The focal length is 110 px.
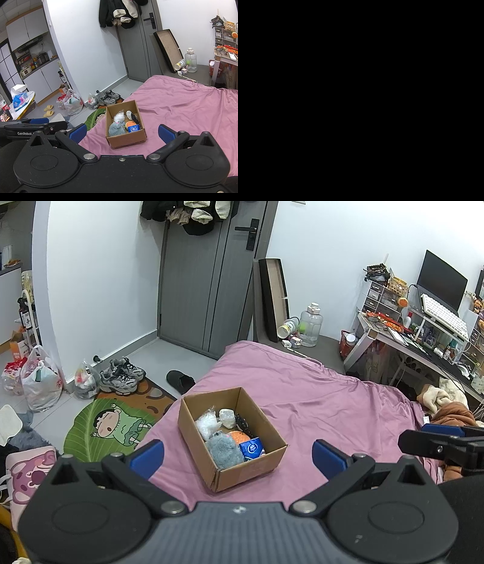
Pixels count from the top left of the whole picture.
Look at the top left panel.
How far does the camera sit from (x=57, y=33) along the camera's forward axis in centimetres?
100.5

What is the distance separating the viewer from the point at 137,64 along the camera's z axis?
172.3 centimetres

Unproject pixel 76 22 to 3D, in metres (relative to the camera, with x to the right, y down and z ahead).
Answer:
(-0.598, -0.986, 1.105)

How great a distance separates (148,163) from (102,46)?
5.549ft

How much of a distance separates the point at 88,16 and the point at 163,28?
39.58 inches

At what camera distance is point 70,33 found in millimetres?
1118

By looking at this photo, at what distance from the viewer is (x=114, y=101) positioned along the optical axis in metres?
1.480

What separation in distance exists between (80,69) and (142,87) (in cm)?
97.8

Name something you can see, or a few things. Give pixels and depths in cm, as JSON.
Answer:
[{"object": "orange burger plush", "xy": [131, 123], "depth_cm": 53.2}, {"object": "pink bedsheet", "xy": [186, 103], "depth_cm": 55.1}, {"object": "open cardboard box", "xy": [127, 139], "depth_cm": 43.5}, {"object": "grey plush toy", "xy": [116, 130], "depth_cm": 45.5}]

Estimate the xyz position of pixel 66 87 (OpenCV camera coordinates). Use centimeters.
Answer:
(-97.6, -19.6, 175.9)

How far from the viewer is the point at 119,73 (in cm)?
189.0

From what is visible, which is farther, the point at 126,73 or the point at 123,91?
the point at 126,73

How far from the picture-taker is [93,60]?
1.489 metres

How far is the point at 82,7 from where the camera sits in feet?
3.458

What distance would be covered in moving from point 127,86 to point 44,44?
2.411m

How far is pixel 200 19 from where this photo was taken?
2.203 ft

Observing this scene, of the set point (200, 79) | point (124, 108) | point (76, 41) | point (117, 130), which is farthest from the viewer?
point (76, 41)

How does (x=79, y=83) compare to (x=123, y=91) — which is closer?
(x=79, y=83)
